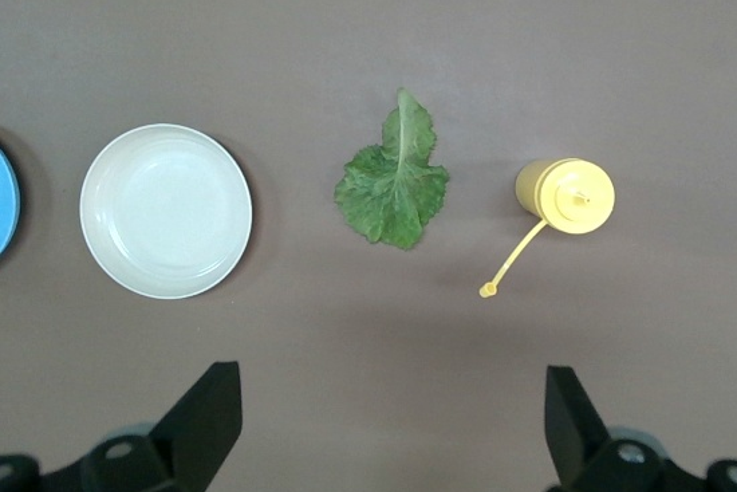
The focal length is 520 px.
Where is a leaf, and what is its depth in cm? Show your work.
Position in the image: (389, 195)
Endpoints: (360, 232), (433, 130)
Span in pixels = √((433 − 360)² + (232 − 130)²) = 125 px
True span ≈ 14.2 cm
Depth = focal length × true span / span in pixels = 520 × 14.2 / 125 = 59.1 cm
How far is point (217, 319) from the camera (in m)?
0.610
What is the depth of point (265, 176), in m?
0.600
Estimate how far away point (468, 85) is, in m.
0.589
